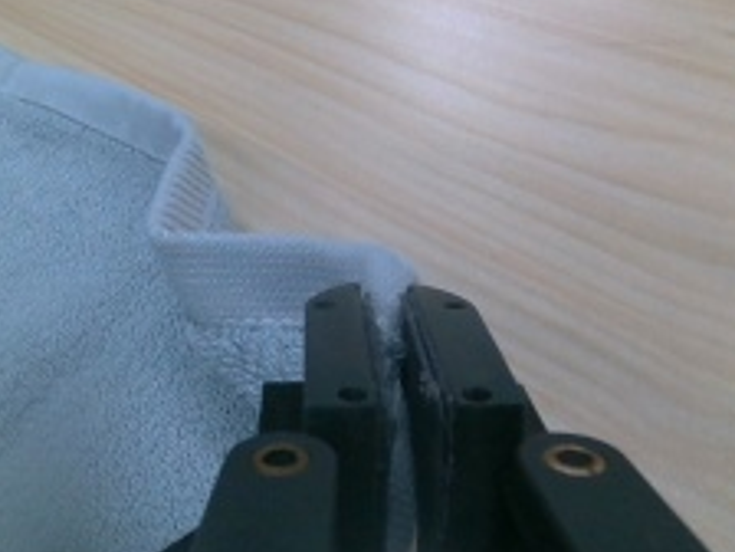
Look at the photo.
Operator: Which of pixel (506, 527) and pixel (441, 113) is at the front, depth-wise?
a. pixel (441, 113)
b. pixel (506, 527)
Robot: b.
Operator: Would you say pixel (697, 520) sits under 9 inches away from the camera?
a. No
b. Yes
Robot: b.
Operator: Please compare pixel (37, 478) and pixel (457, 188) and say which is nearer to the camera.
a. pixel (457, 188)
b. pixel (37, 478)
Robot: b.
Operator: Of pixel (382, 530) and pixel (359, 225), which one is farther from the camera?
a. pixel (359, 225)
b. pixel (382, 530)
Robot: a.
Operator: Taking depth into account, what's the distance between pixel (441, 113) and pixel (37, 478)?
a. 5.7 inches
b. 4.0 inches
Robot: a.
